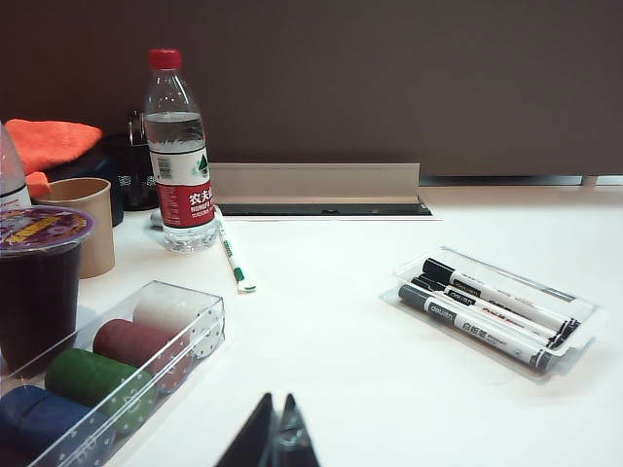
Operator: Estimate the actual length of the bottle. In centimetres, please. A rough figure will do.
Robot: 22
Operator: Could you tell me how long the packaging box is in the real world? In centimetres, please. A rough figure will do.
Robot: 17
Operator: 4 cm of clearance, enough for the bottle? True or false?
Robot: False.
Operator: If you measured straight from the chip tray @ (118,374) to the markers @ (487,309) with a ruler, what would you get? In centimetres, please. A rough figure will do.
Robot: 30
Operator: For this image, determine the depth of the bottle. In centimetres, please. A rough figure will do.
Robot: 48
